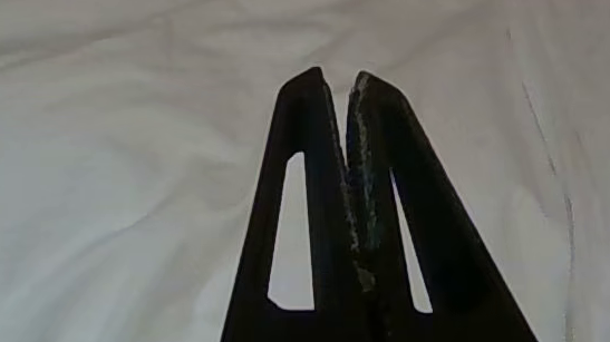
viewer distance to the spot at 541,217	36.2 cm
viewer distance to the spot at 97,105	38.9 cm
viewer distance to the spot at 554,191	36.8 cm
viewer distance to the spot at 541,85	39.6 cm
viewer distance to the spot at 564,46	40.7 cm
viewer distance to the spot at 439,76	40.0 cm
